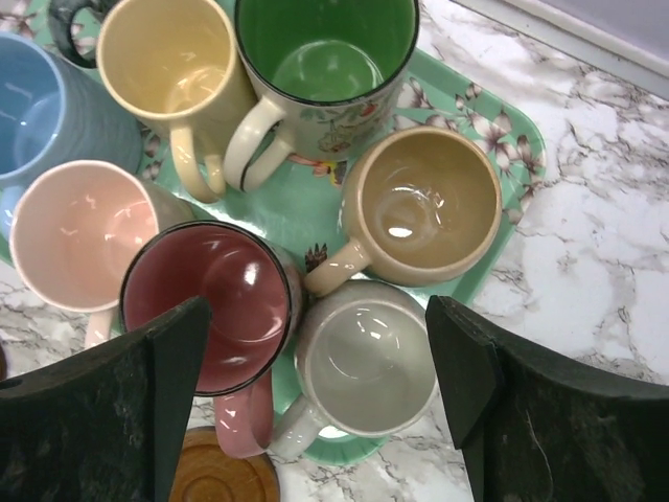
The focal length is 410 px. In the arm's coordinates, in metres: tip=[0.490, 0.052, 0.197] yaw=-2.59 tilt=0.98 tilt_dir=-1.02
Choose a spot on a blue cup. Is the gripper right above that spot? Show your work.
Blue cup: at (38, 124)
Spot straight below the gripper: (323, 300)
Gap right in the image ≈ -0.207 m
Gap up in the image ≈ 0.127 m
Image right, in the arm's axes = (cos(yaw), sin(yaw)) = (cos(-2.59), sin(-2.59)) = (-0.852, -0.524)
Image up, in the arm's axes = (-sin(yaw), cos(yaw)) = (0.524, -0.852)
Move = gap right × image right + gap up × image up = -0.207 × (-0.852, -0.524) + 0.127 × (0.524, -0.852) = (0.243, 0.000) m
New position = tip + move = (0.490, 0.052) + (0.243, 0.000) = (0.733, 0.052) m
Length of the move = √(0.243² + 0.000²) = 0.243 m
Lined up (within 0.02 m)? 0.243 ≥ 0.02, so no
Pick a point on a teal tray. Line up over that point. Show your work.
Teal tray: at (294, 209)
Spot straight below the gripper: (323, 300)
Gap right in the image ≈ -0.024 m
Gap up in the image ≈ 0.070 m
Image right, in the arm's axes = (cos(yaw), sin(yaw)) = (cos(-2.59), sin(-2.59)) = (-0.852, -0.524)
Image up, in the arm's axes = (-sin(yaw), cos(yaw)) = (0.524, -0.852)
Move = gap right × image right + gap up × image up = -0.024 × (-0.852, -0.524) + 0.070 × (0.524, -0.852) = (0.057, -0.047) m
New position = tip + move = (0.490, 0.052) + (0.057, -0.047) = (0.547, 0.005) m
Length of the move = √(0.057² + (-0.047)²) = 0.074 m
Already lined up (within 0.02 m)? 0.074 ≥ 0.02, so no
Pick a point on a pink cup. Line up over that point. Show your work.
Pink cup: at (214, 260)
Spot straight below the gripper: (323, 300)
Gap right in the image ≈ -0.080 m
Gap up in the image ≈ 0.029 m
Image right, in the arm's axes = (cos(yaw), sin(yaw)) = (cos(-2.59), sin(-2.59)) = (-0.852, -0.524)
Image up, in the arm's axes = (-sin(yaw), cos(yaw)) = (0.524, -0.852)
Move = gap right × image right + gap up × image up = -0.080 × (-0.852, -0.524) + 0.029 × (0.524, -0.852) = (0.083, 0.017) m
New position = tip + move = (0.490, 0.052) + (0.083, 0.017) = (0.573, 0.069) m
Length of the move = √(0.083² + 0.017²) = 0.085 m
Already lined up (within 0.02 m)? 0.085 ≥ 0.02, so no
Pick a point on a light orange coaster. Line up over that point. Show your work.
Light orange coaster: at (210, 476)
Spot straight below the gripper: (323, 300)
Gap right in the image ≈ -0.089 m
Gap up in the image ≈ -0.133 m
Image right, in the arm's axes = (cos(yaw), sin(yaw)) = (cos(-2.59), sin(-2.59)) = (-0.852, -0.524)
Image up, in the arm's axes = (-sin(yaw), cos(yaw)) = (0.524, -0.852)
Move = gap right × image right + gap up × image up = -0.089 × (-0.852, -0.524) + (-0.133) × (0.524, -0.852) = (0.006, 0.160) m
New position = tip + move = (0.490, 0.052) + (0.006, 0.160) = (0.496, 0.212) m
Length of the move = √(0.006² + 0.160²) = 0.160 m
Already lined up (within 0.02 m)? 0.160 ≥ 0.02, so no
